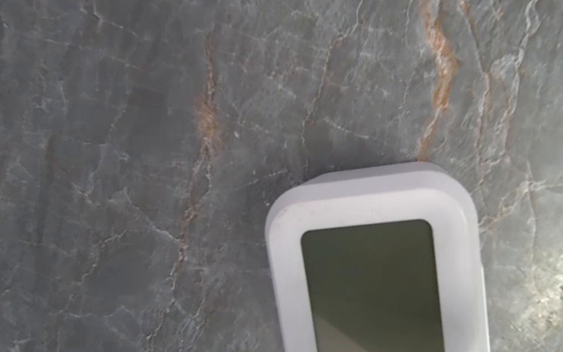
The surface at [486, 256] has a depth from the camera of 15 cm.
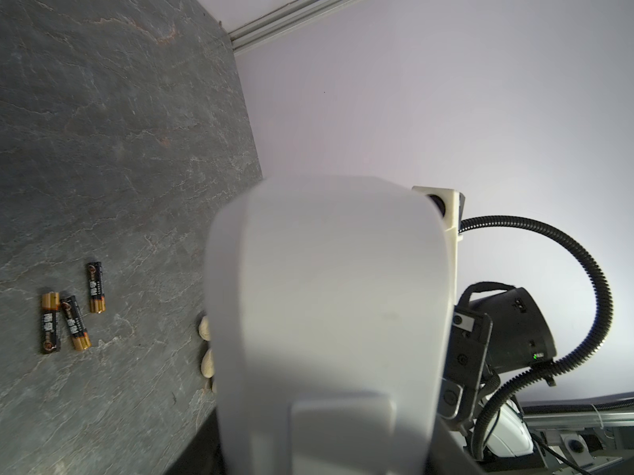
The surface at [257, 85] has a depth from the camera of 67 cm.
